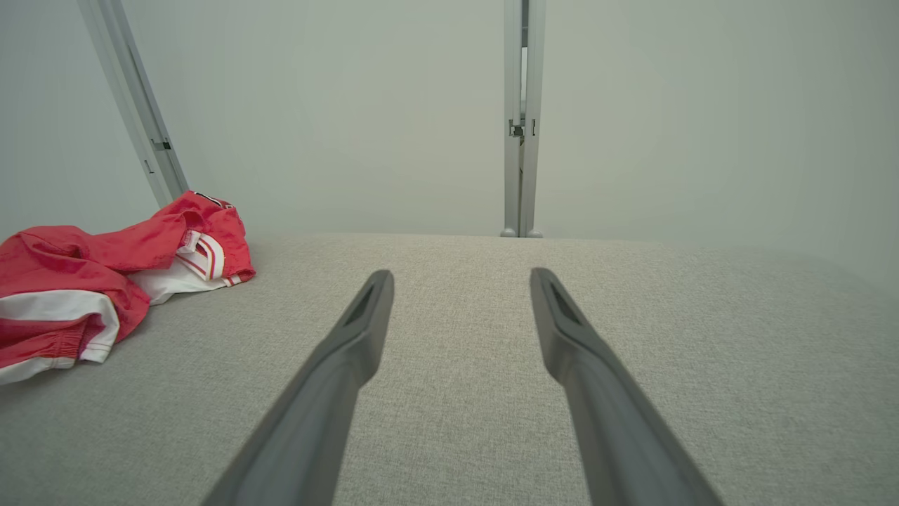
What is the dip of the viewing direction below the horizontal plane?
28 deg
